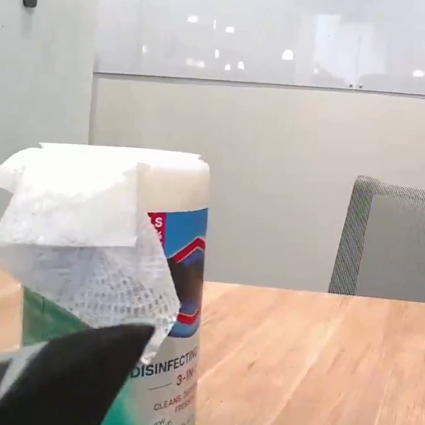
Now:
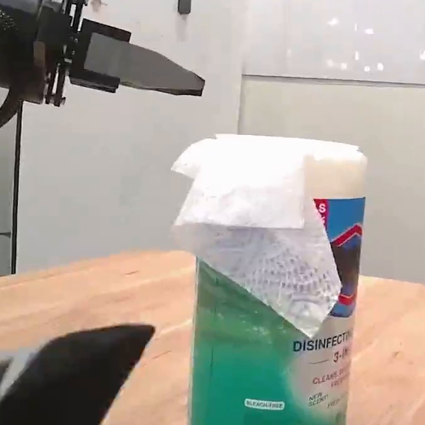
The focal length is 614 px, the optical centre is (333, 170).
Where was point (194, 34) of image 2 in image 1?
[40, 29]
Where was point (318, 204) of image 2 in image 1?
[154, 219]
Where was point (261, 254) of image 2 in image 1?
[91, 275]
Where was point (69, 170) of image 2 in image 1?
out of view
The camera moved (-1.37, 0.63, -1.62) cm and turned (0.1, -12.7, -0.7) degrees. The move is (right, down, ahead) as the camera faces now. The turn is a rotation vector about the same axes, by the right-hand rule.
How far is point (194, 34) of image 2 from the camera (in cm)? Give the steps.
Same point in image 1: (40, 29)
Lens distortion: too large to triangulate
Depth by eye ~ 261.4 cm
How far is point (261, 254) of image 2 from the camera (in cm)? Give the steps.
Same point in image 1: (91, 275)
Lens distortion: too large to triangulate
Depth by eye ~ 33.6 cm
